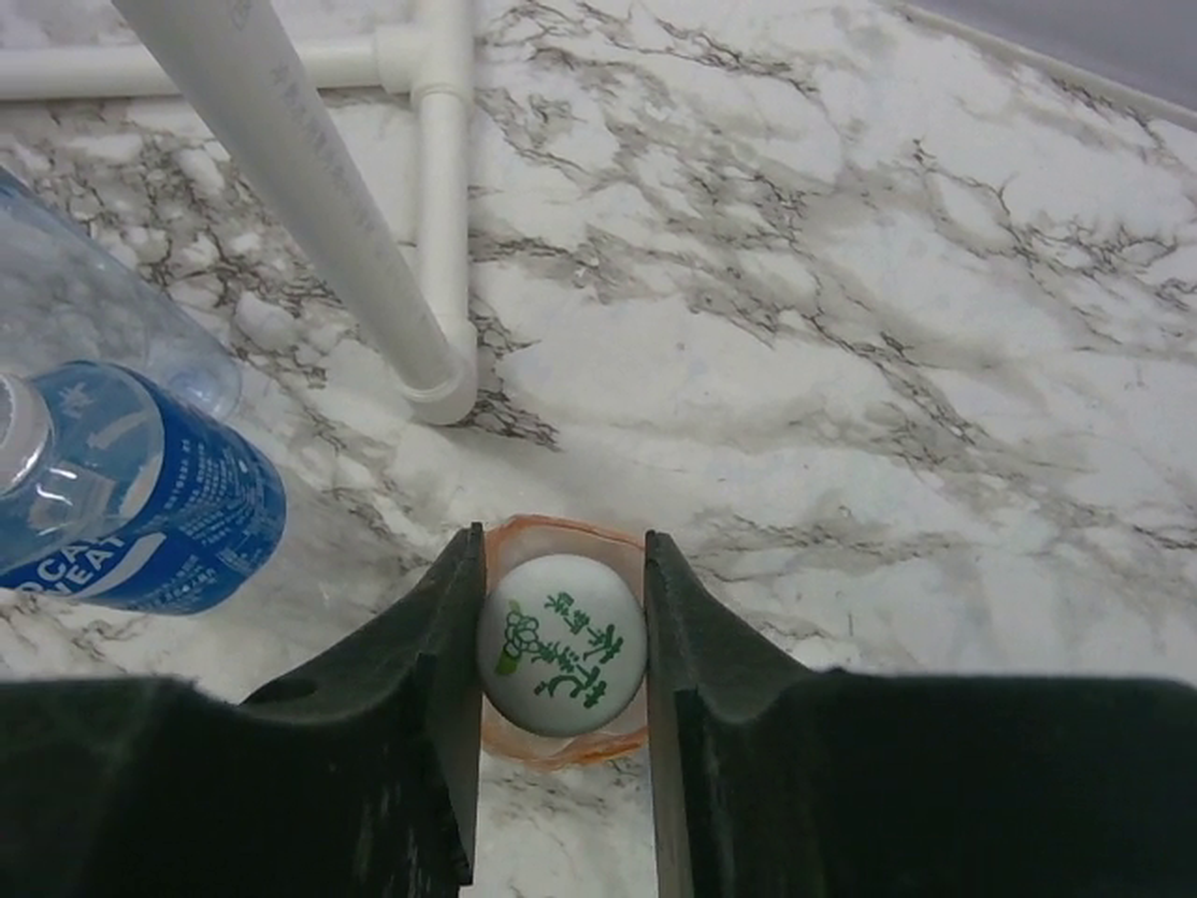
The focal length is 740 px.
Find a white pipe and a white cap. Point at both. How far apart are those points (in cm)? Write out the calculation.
White pipe: at (230, 57), depth ≈ 14.1 cm
White cap: at (563, 635), depth ≈ 11.8 cm
Gap across the image ≈ 12.5 cm
Depth gap = 14.1 - 11.8 = 2.3 cm
Distance = √(gap across the image² + depth gap²) = √(12.5² + 2.3²) = 12.7 cm
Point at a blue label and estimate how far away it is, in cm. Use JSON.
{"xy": [210, 522], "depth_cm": 21.4}
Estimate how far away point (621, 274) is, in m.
0.384
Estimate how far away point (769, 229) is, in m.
0.391
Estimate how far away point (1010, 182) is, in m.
0.400
